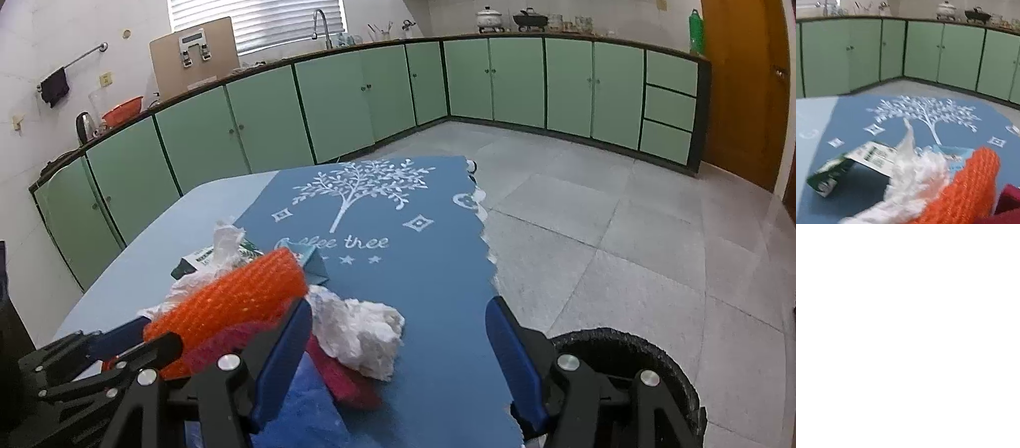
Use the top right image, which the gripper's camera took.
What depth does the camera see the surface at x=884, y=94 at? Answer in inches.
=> 86.8 in
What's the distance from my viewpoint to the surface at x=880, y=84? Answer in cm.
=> 248.8 cm
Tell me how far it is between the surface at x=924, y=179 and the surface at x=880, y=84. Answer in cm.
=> 239.8 cm
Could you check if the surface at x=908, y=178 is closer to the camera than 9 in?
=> yes
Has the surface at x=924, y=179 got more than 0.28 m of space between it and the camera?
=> no
